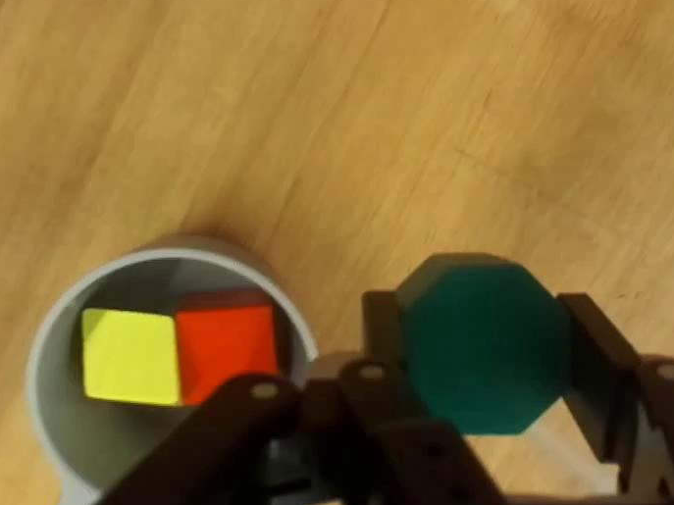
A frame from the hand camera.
Query: Set the gripper width for the yellow cube at pixel 131,357: how wide is it? Tell me briefly.
Result: Probably around 3.0 cm.
Query: Report the depth value at the yellow cube at pixel 131,357. Answer in a sentence.
Result: The depth is 23.2 cm.
Query: How far is it from the red-orange cube at pixel 227,344 over to the yellow cube at pixel 131,357? Answer in a sentence.
Result: I get 3.0 cm.
Query: What is the depth value of the red-orange cube at pixel 227,344? Answer in a sentence.
Result: It's roughly 23.7 cm from the lens.
